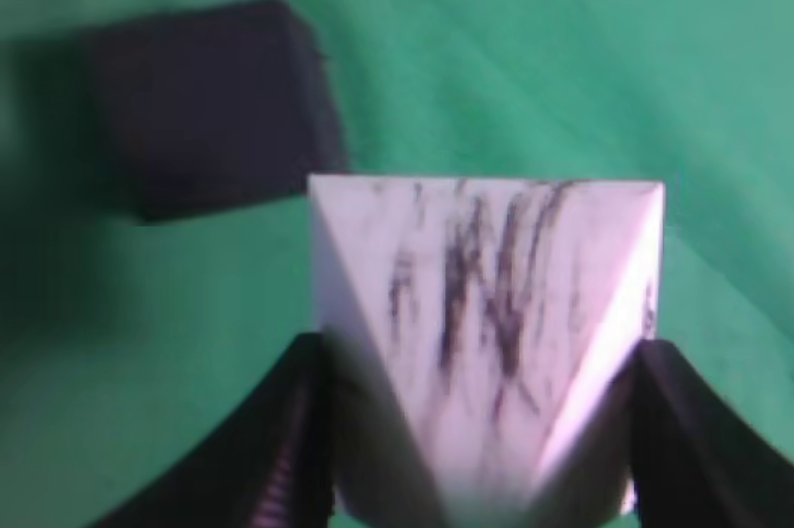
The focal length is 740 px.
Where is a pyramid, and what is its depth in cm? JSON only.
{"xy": [485, 306], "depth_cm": 9.9}
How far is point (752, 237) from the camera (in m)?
0.302
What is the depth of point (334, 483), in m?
0.109
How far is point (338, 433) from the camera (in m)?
0.109
